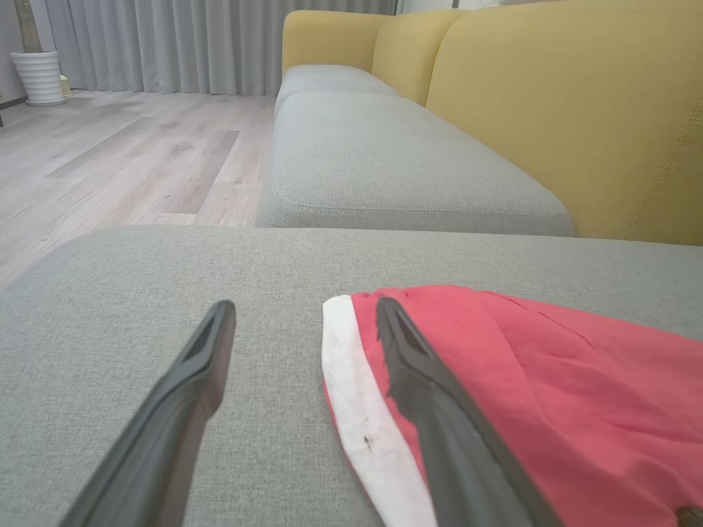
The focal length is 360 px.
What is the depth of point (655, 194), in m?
0.538
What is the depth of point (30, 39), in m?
2.531
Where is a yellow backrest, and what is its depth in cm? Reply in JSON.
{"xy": [611, 90], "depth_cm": 59.4}
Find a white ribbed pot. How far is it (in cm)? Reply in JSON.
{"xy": [37, 64], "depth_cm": 257.0}
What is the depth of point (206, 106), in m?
2.886
